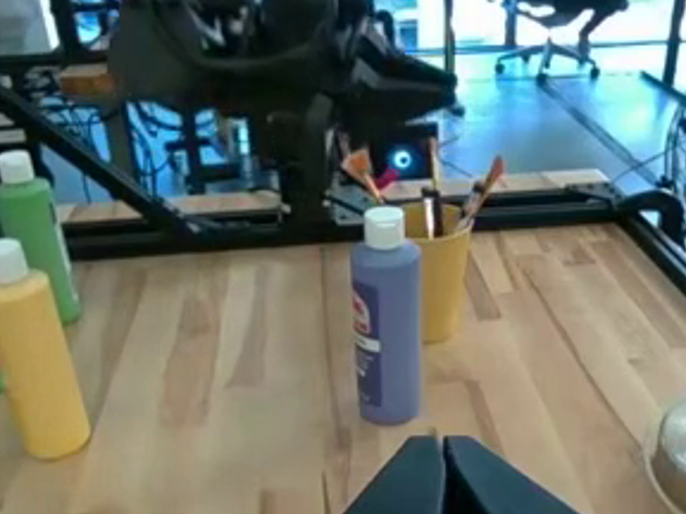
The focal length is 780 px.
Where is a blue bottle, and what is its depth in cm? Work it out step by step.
Pixel: (382, 258)
Edge pixels: (356, 315), (420, 315)
Span in the image = 420 − 356 = 64 px
Physical span ≈ 4.6 cm
Depth = focal length × physical span / span in the image = 780 × 4.6 / 64 = 56.1 cm
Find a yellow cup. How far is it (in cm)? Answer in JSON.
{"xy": [446, 251], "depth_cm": 64.1}
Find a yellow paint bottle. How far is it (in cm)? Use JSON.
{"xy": [13, 293], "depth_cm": 50.2}
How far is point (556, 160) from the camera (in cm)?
334.7
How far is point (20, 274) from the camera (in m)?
0.512
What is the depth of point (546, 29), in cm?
441.6
